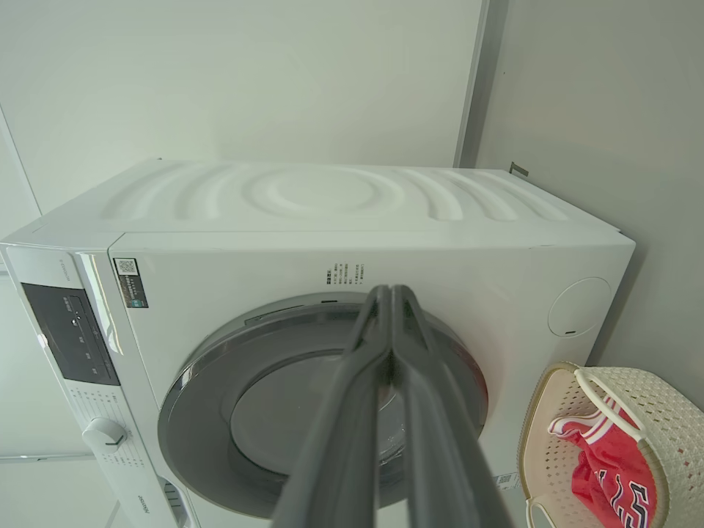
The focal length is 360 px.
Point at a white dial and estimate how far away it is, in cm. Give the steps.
Position in the image: (103, 435)
Edge pixels: (90, 423), (118, 448)
Apparent size = √((118 − 90)² + (448 − 423)²) = 38 px
Real size ≈ 5.2 cm
Depth = focal length × real size / apparent size = 360 × 5.2 / 38 = 49.3 cm
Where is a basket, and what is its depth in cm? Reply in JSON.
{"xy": [686, 449], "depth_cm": 37.4}
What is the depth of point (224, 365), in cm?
43.6
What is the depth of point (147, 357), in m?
0.454
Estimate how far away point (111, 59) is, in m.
0.781
